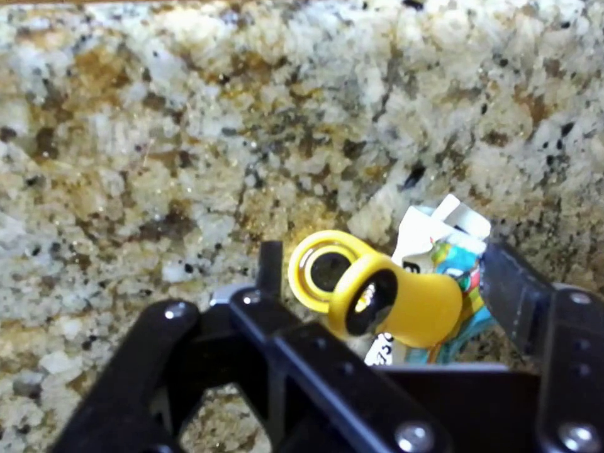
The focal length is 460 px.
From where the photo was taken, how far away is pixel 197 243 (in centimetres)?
16.9

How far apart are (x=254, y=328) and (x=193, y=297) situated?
7.5 centimetres

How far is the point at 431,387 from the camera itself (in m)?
0.091

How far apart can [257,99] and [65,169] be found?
0.067 meters

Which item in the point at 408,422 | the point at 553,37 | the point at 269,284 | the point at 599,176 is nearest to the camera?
the point at 408,422

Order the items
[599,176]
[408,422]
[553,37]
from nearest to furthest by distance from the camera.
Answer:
[408,422]
[553,37]
[599,176]

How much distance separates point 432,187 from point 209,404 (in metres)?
0.128

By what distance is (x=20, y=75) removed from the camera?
140 mm

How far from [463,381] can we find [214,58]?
0.122 meters

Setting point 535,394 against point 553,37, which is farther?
point 553,37

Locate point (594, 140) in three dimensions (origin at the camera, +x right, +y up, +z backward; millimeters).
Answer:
(131, 38, -206)

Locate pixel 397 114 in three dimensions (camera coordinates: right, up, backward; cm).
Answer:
(3.7, 4.3, -17.6)

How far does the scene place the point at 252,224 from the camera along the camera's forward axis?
0.173 metres

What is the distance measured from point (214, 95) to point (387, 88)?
64mm

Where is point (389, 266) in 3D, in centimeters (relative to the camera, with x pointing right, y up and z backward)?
(2.9, -1.3, -15.5)

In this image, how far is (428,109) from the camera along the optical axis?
17.9cm

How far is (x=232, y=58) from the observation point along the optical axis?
0.155 m

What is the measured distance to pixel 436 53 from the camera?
0.174 m

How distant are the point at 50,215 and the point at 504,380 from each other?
0.466 ft

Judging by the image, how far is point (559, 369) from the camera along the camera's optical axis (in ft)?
0.283

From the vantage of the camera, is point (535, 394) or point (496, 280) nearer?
point (535, 394)

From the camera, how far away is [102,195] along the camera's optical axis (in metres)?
0.156

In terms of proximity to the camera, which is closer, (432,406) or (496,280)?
(432,406)
